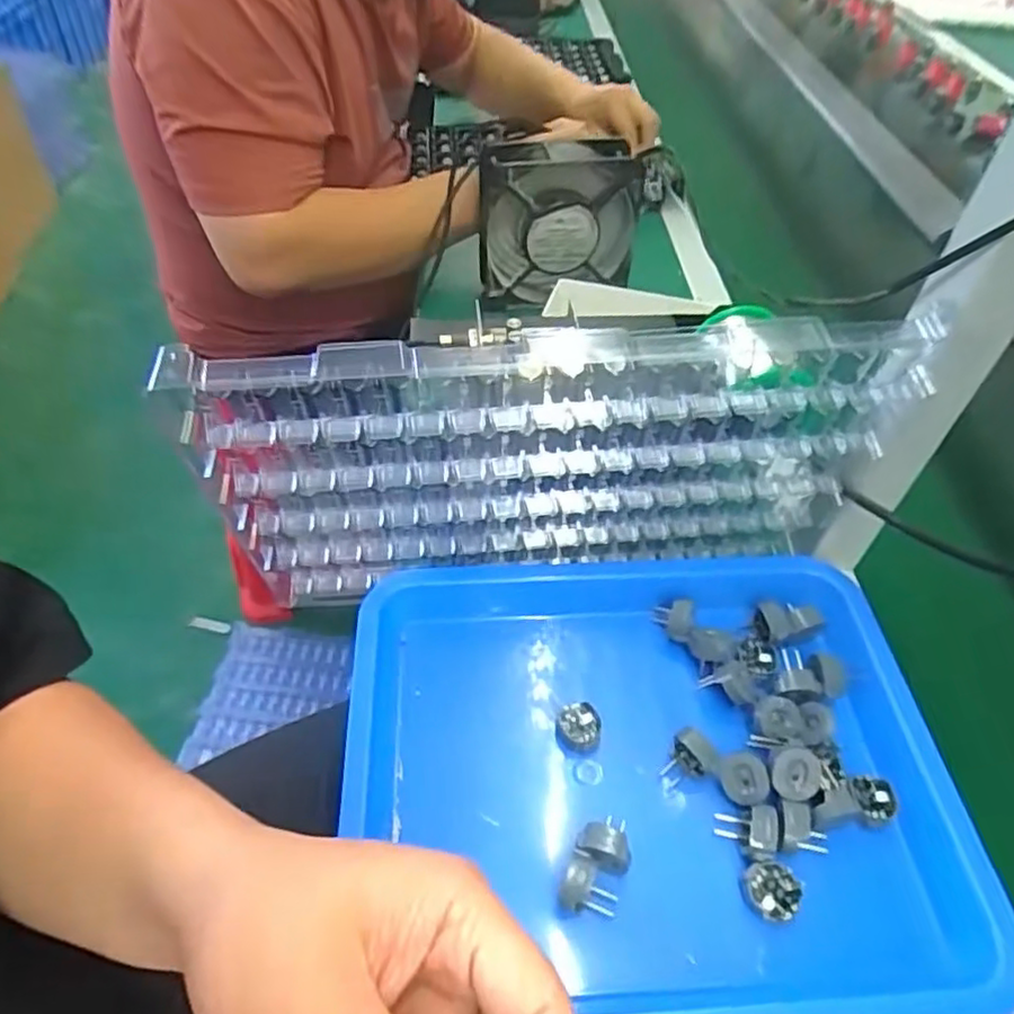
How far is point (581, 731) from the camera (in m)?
0.421
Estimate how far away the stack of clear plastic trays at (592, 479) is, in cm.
39.8
